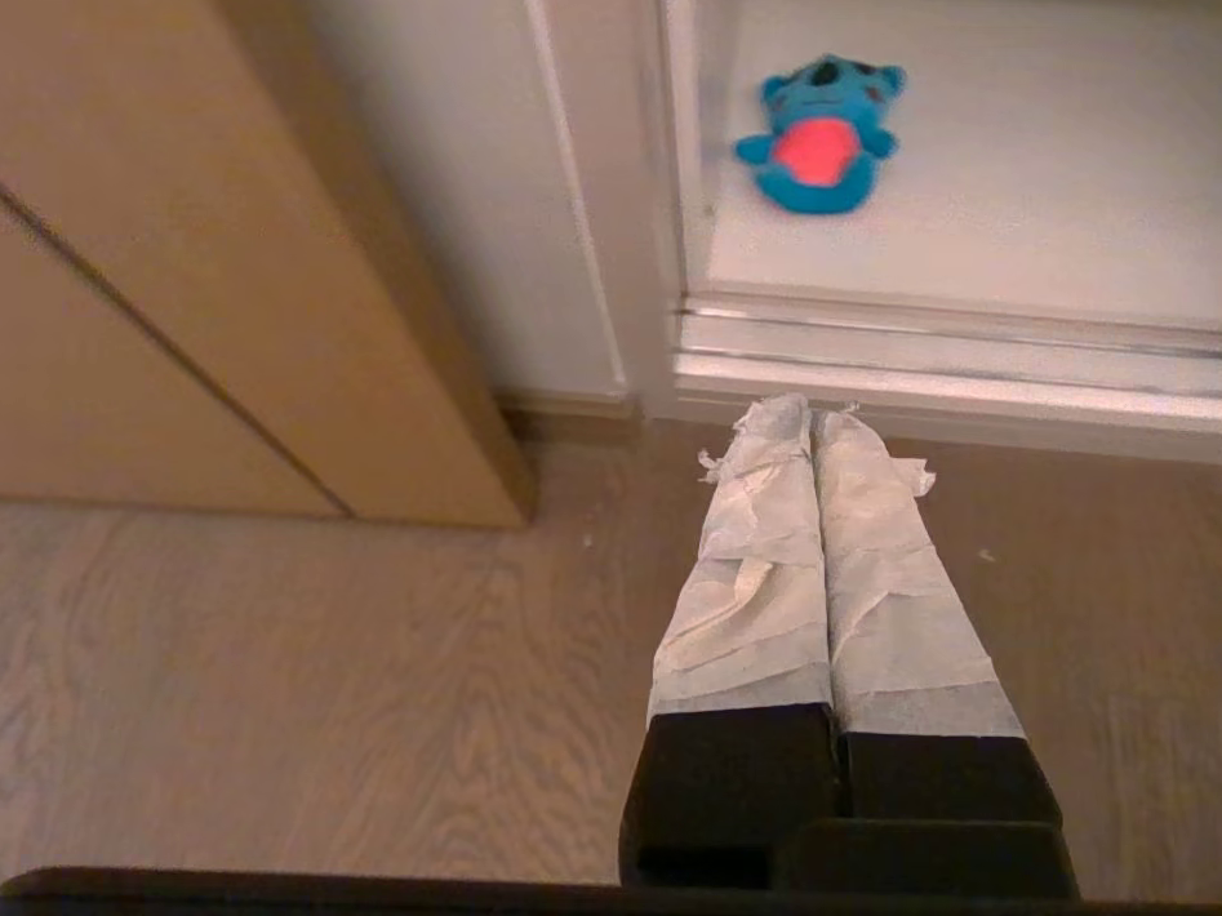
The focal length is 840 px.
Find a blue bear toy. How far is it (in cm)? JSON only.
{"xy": [817, 156], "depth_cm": 74.3}
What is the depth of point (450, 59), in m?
0.429
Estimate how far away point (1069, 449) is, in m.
0.775
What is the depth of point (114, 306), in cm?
45.4
